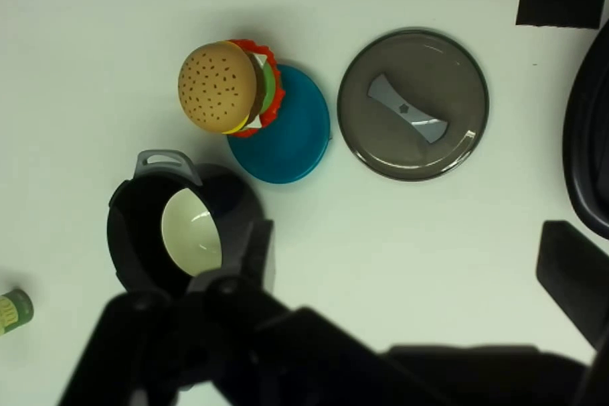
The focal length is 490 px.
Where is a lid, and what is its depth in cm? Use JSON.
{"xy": [412, 101], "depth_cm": 37.4}
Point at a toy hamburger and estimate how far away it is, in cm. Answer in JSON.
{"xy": [231, 91], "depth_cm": 36.3}
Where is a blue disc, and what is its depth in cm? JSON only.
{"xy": [278, 155], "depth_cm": 42.2}
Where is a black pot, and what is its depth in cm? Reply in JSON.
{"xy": [148, 271], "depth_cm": 42.6}
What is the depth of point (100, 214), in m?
0.52
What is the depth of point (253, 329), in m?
0.10
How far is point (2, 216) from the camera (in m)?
0.59
